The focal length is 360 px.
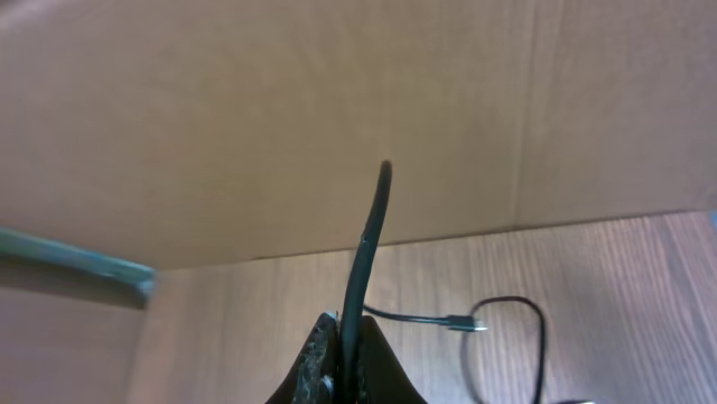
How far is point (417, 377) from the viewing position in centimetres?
42.9

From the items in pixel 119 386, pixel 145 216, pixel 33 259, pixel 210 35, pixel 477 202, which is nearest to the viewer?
pixel 210 35

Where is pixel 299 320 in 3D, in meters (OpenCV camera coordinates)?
(-0.078, 0.169, 0.510)

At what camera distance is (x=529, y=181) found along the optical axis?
0.33m

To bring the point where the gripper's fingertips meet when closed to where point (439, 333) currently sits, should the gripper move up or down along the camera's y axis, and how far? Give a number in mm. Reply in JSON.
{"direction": "down", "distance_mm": 127}

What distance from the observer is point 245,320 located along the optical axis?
1.777ft

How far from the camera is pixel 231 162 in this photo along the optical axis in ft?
0.98

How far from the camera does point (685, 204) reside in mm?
380

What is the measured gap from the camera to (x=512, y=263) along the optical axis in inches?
17.31

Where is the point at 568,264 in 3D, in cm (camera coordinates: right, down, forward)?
(24.7, 7.4, 41.7)

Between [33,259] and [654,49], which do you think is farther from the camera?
[33,259]

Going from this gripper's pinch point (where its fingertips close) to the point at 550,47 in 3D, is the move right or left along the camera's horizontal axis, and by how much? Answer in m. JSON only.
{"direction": "right", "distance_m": 0.105}

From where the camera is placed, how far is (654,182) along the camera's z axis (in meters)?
0.34

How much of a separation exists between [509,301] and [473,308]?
4.2cm

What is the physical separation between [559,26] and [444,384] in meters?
0.38

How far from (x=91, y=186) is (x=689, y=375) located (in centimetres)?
59.8

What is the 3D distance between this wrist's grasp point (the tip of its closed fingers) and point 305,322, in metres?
0.44

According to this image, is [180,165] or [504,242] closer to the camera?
[180,165]

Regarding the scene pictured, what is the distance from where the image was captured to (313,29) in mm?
183

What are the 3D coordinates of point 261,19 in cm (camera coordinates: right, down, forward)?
(-4.6, -8.8, 17.7)

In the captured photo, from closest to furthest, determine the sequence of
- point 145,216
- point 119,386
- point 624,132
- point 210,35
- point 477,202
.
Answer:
point 210,35 → point 624,132 → point 477,202 → point 145,216 → point 119,386

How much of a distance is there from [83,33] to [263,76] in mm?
91

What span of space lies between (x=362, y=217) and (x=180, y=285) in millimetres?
386

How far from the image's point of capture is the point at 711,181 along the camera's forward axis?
0.33 m

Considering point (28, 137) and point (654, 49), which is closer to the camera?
point (654, 49)

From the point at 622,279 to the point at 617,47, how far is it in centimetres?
30.1

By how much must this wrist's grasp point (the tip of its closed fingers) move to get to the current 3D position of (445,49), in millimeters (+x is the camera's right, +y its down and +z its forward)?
(49, -116, 101)
